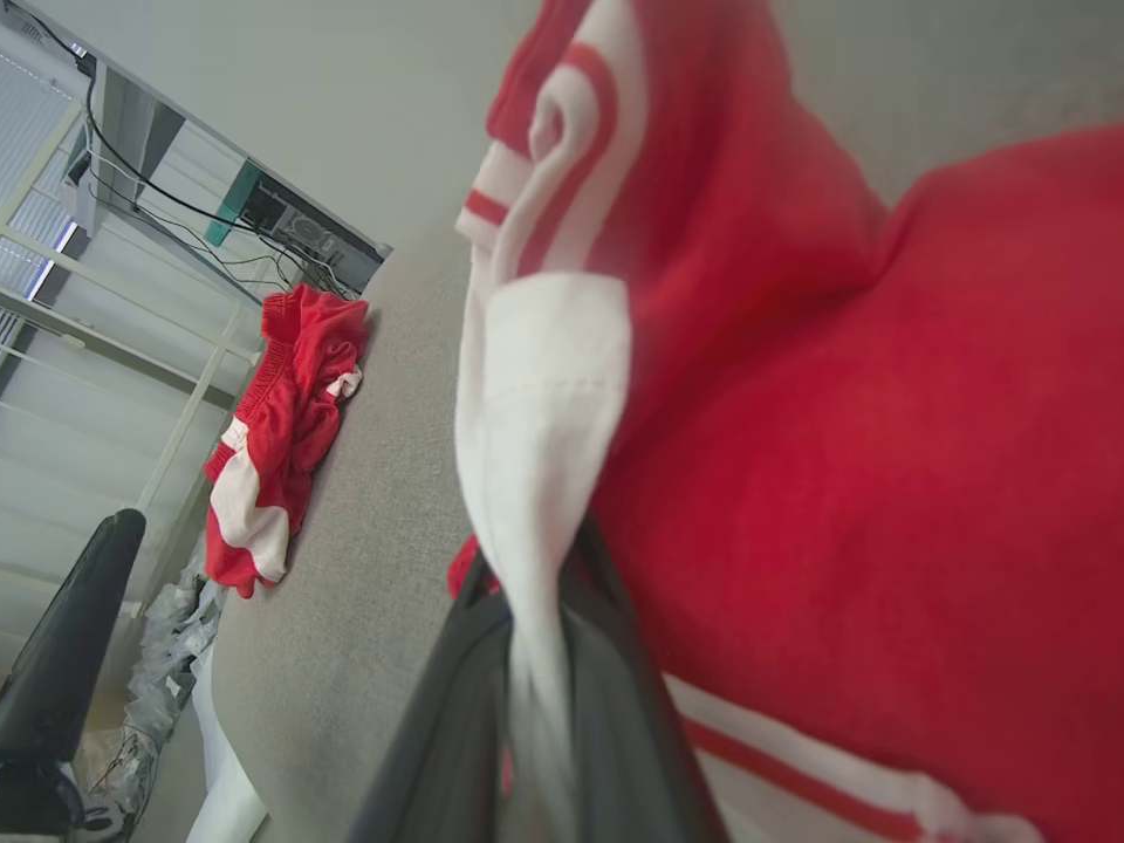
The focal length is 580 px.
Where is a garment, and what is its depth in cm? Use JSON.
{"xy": [283, 425], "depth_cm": 37.3}
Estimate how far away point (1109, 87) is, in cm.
10.9
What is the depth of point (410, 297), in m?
0.409
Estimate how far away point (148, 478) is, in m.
2.160
